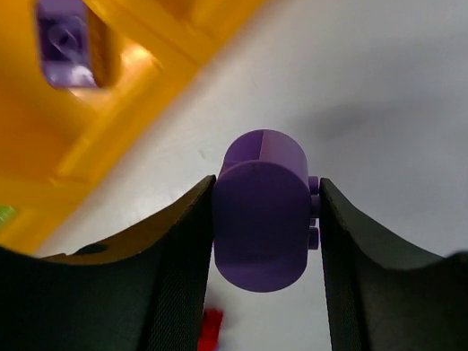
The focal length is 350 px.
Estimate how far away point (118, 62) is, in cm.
23.6
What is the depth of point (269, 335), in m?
0.284
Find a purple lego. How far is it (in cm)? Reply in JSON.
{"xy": [264, 237], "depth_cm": 13.4}
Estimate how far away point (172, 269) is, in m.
0.085
